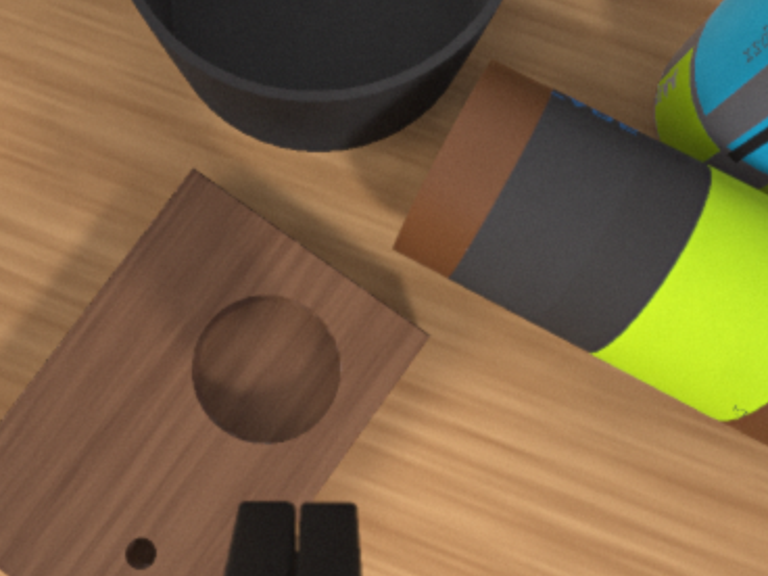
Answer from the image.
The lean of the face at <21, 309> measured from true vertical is 90 degrees.
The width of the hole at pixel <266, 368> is 3.7 cm.
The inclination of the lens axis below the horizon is 79 degrees.
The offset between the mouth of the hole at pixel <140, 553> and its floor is 0.8 cm.
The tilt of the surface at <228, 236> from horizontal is 0 degrees.
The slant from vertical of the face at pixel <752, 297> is 77 degrees.
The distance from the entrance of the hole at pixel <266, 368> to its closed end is 1.0 cm.
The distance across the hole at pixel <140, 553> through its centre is 0.8 cm.
